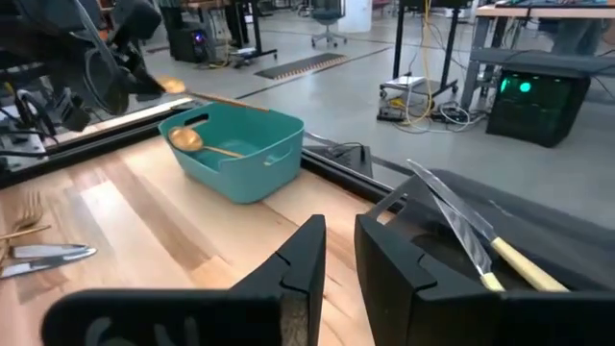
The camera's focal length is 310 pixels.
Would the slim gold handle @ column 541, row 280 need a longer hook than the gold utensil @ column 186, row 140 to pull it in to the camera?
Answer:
no
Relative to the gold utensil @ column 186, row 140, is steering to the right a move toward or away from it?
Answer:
away from
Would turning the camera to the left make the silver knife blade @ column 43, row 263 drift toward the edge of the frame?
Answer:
no
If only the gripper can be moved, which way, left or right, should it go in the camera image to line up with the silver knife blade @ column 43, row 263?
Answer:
left
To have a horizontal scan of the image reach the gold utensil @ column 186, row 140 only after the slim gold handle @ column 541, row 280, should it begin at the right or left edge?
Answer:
right
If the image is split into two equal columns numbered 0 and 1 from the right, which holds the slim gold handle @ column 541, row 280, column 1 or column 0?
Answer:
column 0
